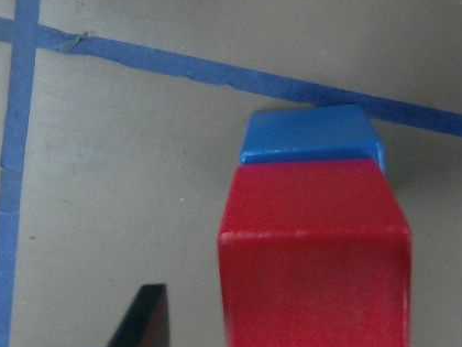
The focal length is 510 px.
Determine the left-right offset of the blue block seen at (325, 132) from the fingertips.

0.2 inches to the right

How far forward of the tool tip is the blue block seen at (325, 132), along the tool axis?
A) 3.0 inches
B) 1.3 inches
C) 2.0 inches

B

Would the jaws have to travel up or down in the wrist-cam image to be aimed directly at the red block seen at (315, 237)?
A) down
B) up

B

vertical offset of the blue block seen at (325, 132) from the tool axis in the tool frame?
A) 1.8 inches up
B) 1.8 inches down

A

